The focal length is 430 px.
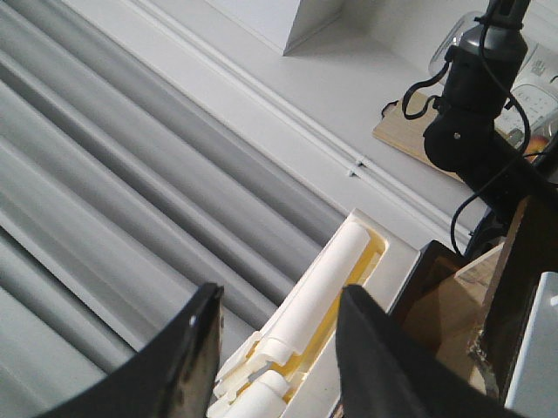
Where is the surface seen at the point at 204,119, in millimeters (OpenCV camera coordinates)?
(-197, -189, 1129)

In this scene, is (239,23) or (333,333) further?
(239,23)

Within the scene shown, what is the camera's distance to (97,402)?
62mm

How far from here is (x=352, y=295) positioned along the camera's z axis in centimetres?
10.3

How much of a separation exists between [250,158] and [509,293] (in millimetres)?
895

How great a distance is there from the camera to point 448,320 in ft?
1.291

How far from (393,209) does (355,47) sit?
665 mm

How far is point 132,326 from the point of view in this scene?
0.770 metres

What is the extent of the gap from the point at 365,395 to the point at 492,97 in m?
0.366

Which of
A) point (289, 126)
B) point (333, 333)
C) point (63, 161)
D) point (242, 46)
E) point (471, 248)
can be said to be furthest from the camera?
point (242, 46)

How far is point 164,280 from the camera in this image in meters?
0.831

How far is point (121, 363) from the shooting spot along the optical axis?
731 mm

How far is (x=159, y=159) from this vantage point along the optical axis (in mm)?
1054

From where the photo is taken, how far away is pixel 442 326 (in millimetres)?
400

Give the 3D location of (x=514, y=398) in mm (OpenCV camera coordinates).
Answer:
(111, 97, 203)

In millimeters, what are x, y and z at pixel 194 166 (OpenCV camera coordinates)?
(-206, -61, 1046)

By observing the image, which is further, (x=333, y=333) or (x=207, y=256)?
(x=207, y=256)

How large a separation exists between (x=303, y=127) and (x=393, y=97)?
379 millimetres

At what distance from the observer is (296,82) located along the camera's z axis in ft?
4.222

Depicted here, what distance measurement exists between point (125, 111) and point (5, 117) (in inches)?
10.00

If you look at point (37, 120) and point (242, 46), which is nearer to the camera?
point (37, 120)

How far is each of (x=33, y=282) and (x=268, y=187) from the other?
53.9cm

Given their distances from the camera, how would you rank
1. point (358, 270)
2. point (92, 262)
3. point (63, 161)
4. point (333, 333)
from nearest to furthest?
point (333, 333) < point (358, 270) < point (92, 262) < point (63, 161)
